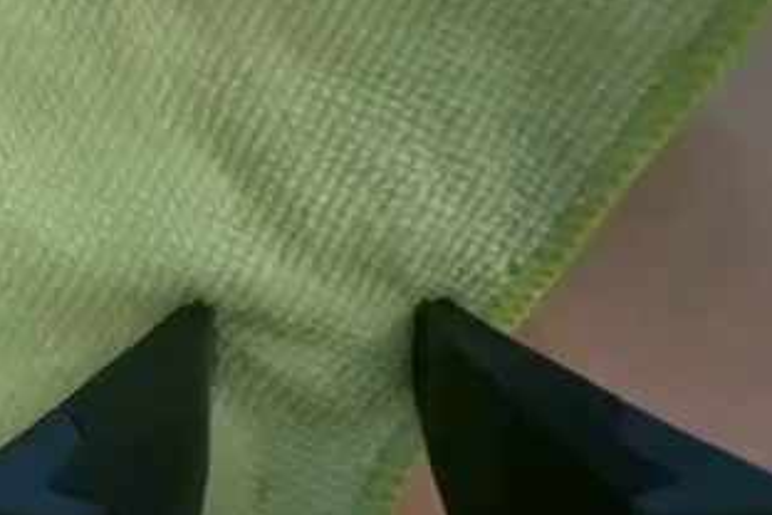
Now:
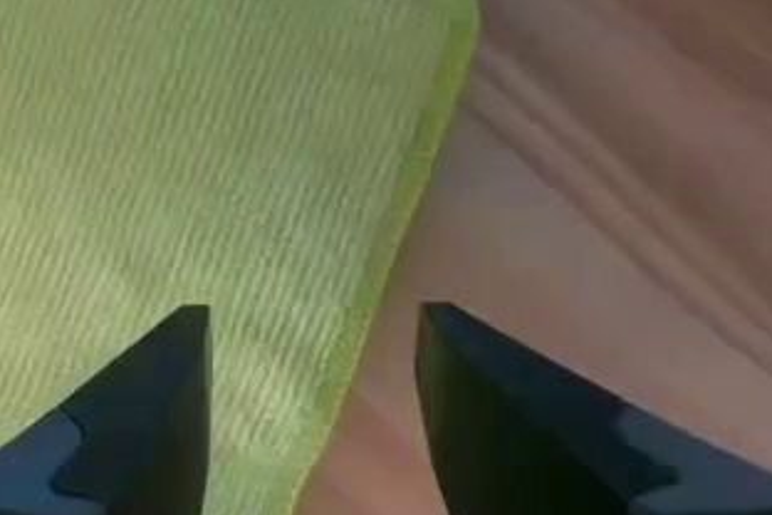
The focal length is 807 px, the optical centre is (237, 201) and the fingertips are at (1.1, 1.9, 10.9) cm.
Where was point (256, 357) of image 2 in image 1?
[388, 298]
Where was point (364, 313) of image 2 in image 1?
[557, 255]
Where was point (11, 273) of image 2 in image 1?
[71, 149]
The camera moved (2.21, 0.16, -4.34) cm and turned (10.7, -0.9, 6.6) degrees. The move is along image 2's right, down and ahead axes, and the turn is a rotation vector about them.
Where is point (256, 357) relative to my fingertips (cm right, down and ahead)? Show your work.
Match in image 1: (388, 298)
Lens distortion: small
With the camera's turn undone = (388, 298) rotated by (-10.7, 0.9, -6.6) degrees = (427, 437)
Shift in x = 427 - 256 = 171 px
Pixels from centre = 427 - 237 = 190 px
Depth = (focal length * move right - pixels from centre * move ahead) / shift = (807 * 2.21 - 190 * (-4.34)) / 171 = (1783.47 - (-824.6)) / 171 = 2608.07 / 171 = 15.3 cm
Right of the camera = (x - centre x) * depth / focal length = (256 - 237) * 15.3 / 807 = 0.4 cm
Down from the camera = (y - centre y) * depth / focal length = (357 - 201) * 15.3 / 807 = 3.0 cm
From the fingertips = (right, down, depth) - fingertips = (0.4, 3.0, 15.3) - (1.1, 1.9, 10.9) = (-0.7, 1.1, 4.4) cm
Between the fingers? no
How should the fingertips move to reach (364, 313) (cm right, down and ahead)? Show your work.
Match in image 1: (557, 255)
Lens distortion: small
With the camera's turn undone = (557, 255) rotated by (-10.7, 0.9, -6.6) degrees = (594, 371)
Shift in x = 594 - 364 = 230 px
Pixels from centre = 594 - 237 = 357 px
Depth = (focal length * move right - pixels from centre * move ahead) / shift = (807 * 2.21 - 357 * (-4.34)) / 230 = (1783.47 - (-1549.38)) / 230 = 3332.85 / 230 = 14.5 cm
Right of the camera = (x - centre x) * depth / focal length = (364 - 237) * 14.5 / 807 = 2.3 cm
Down from the camera = (y - centre y) * depth / focal length = (313 - 201) * 14.5 / 807 = 2.0 cm
From the fingertips = (right, down, depth) - fingertips = (2.3, 2.0, 14.5) - (1.1, 1.9, 10.9) = (1.2, 0.1, 3.6) cm
Between the fingers? no
